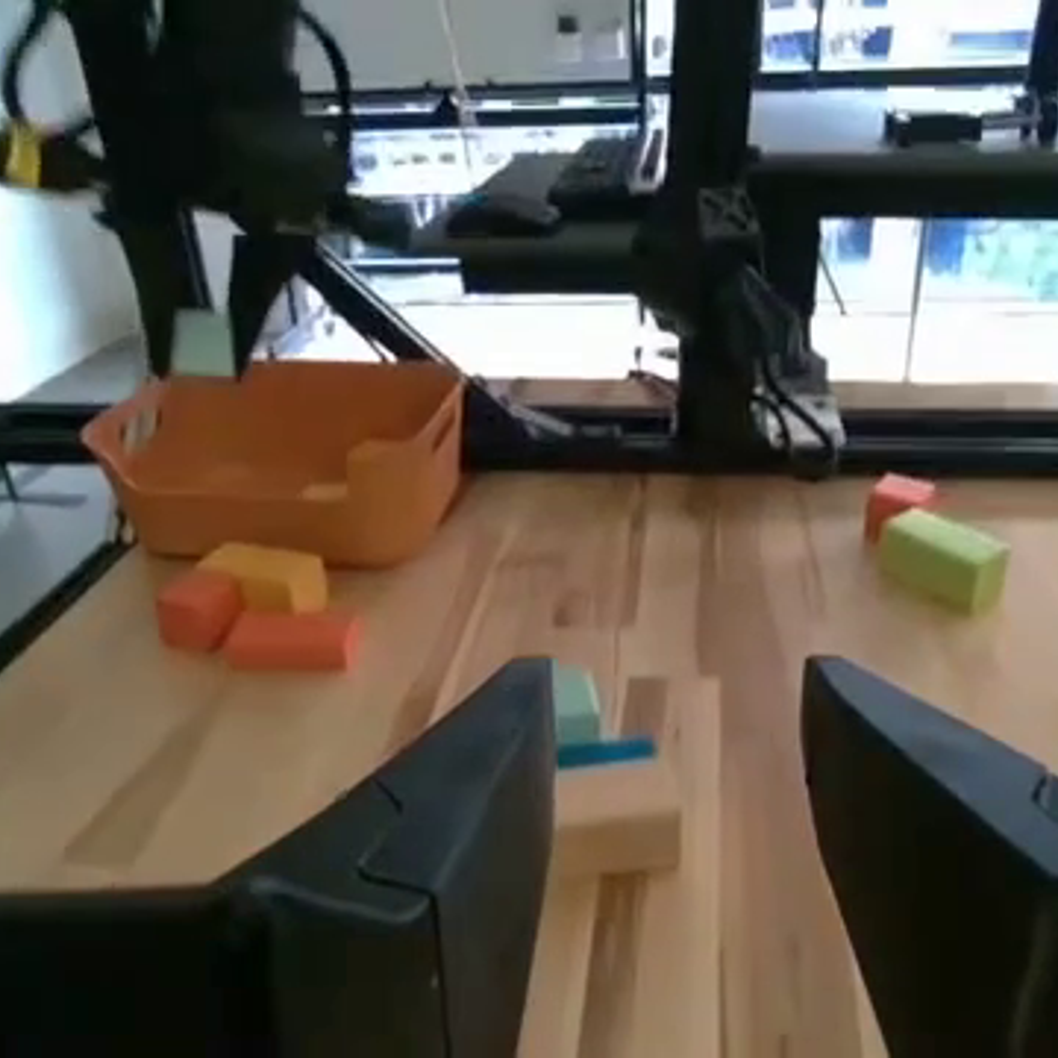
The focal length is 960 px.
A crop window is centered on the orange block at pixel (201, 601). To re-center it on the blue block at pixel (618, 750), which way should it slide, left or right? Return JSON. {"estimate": "right"}
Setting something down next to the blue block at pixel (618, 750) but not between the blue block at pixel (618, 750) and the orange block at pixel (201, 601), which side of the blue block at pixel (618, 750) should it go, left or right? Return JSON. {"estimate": "right"}
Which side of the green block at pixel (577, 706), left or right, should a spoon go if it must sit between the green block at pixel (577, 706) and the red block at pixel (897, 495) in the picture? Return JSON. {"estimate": "right"}
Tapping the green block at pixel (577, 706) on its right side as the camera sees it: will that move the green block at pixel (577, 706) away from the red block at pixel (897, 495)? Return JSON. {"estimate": "yes"}
